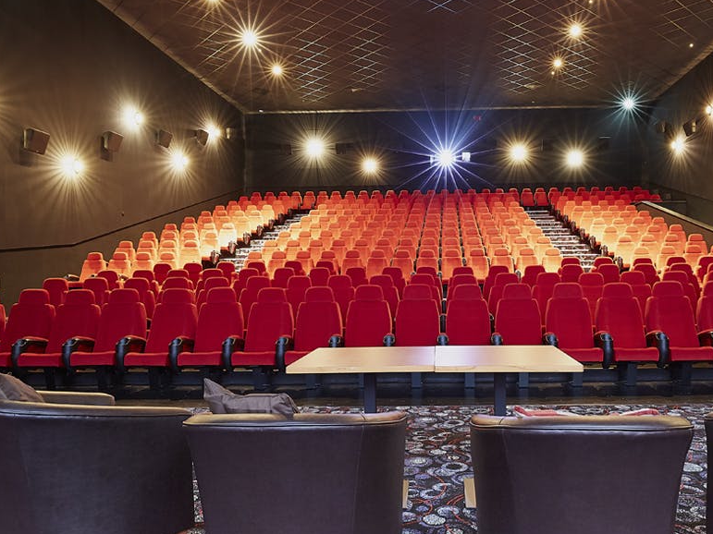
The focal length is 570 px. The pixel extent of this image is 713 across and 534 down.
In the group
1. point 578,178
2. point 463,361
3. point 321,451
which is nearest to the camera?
point 321,451

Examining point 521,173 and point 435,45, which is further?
point 521,173

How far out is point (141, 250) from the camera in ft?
27.9

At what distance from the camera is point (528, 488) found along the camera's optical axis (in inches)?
48.9

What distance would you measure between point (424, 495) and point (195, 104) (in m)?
11.2

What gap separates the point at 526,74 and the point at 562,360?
1054cm

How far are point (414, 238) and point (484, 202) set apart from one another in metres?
3.51

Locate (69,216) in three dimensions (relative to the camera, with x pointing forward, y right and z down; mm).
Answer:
(8512, -3842, -661)

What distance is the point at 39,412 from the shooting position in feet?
5.16

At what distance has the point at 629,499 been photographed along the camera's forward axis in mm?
1181

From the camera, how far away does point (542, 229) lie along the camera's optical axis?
10.3m

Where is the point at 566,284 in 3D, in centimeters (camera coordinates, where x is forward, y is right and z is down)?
(419, 161, 13)

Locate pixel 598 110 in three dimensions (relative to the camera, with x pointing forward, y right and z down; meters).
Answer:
(13.92, 6.12, -3.94)

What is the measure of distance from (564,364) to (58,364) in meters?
3.58

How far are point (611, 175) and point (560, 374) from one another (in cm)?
1121

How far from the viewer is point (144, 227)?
10.3 meters

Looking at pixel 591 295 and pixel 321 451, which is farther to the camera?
pixel 591 295

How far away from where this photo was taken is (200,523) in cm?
225

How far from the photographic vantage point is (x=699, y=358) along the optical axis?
11.9 ft

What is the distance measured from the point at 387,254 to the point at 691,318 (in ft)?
13.5

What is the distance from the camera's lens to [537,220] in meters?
11.2

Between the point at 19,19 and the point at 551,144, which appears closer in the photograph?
the point at 19,19

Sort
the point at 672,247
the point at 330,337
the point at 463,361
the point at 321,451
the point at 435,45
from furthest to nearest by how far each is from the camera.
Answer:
the point at 435,45, the point at 672,247, the point at 330,337, the point at 463,361, the point at 321,451
